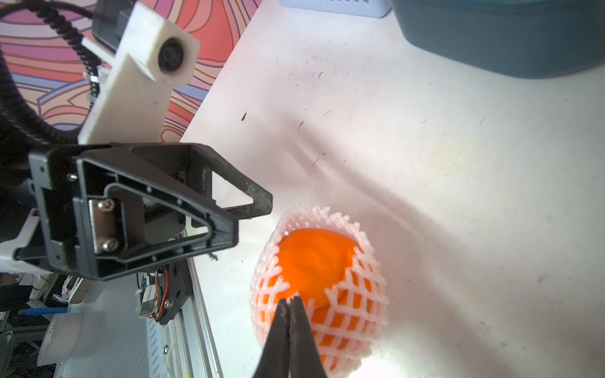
depth at the surface at <331, 158>	8.1 inches
the surface at <168, 287> depth (from camera)	12.0 inches
the surface at <465, 271> depth (from camera)	4.8 inches
the surface at <499, 144> depth from viewpoint	5.1 inches
